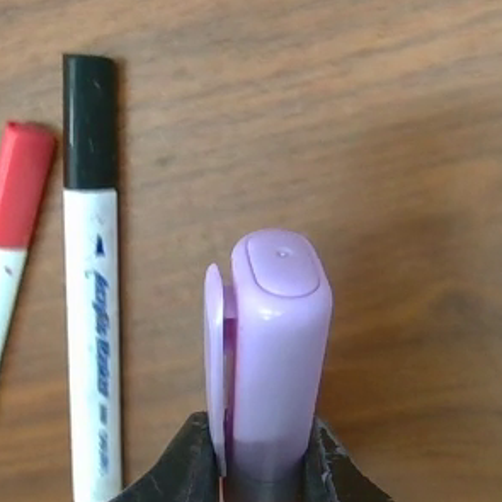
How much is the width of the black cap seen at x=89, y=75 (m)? My estimate is 0.012 metres.
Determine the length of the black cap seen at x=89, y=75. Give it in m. Probably 0.030 metres.
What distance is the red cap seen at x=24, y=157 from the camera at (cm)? I'd say 16.0 centimetres.
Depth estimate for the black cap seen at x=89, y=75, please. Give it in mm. The camera is 150 millimetres from the black cap seen at x=89, y=75.
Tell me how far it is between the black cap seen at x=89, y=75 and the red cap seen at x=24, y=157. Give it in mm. Approximately 26 millimetres.
